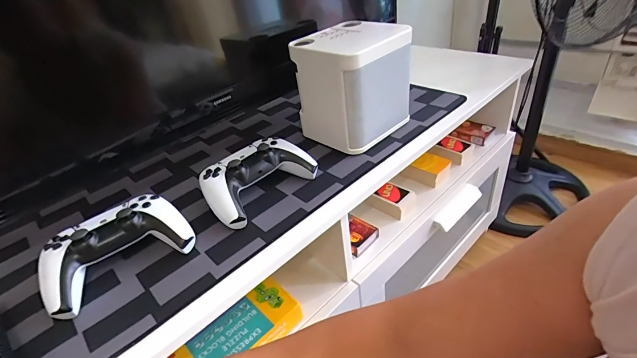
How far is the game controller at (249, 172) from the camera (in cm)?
48.5
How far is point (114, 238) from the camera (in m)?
0.374
